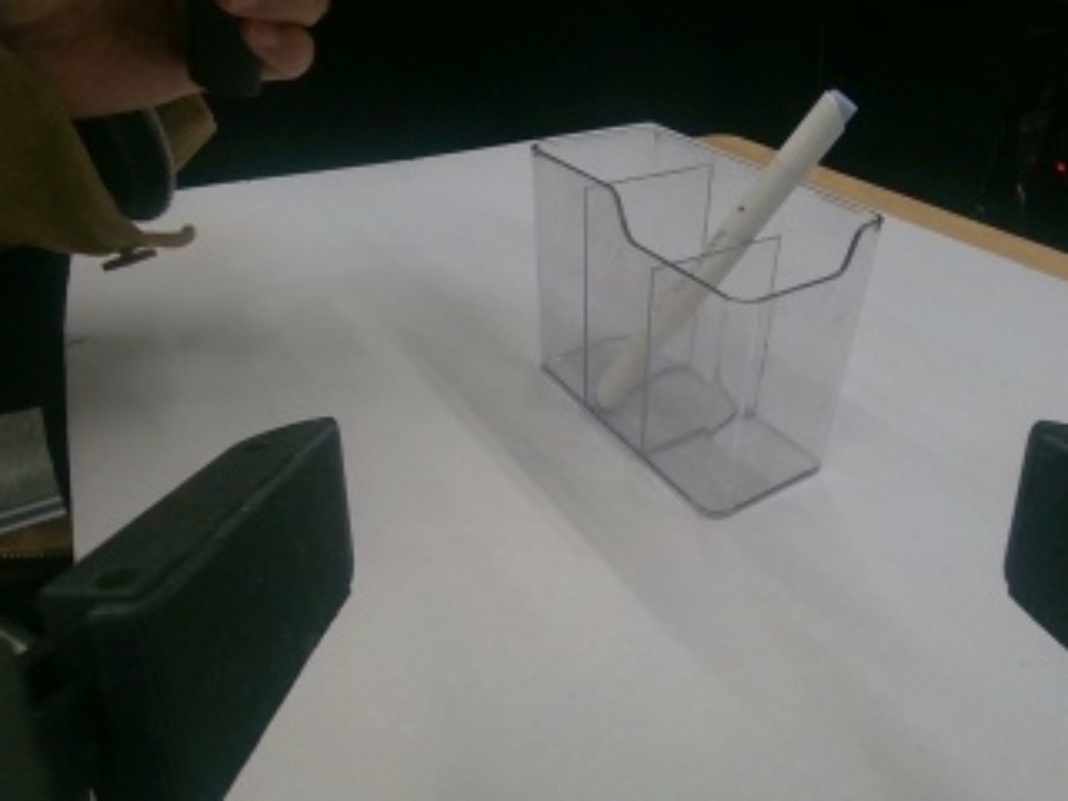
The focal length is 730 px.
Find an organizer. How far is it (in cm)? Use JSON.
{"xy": [722, 418], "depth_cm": 23.7}
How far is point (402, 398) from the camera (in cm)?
31.8
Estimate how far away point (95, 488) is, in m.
0.262
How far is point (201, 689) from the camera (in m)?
0.060
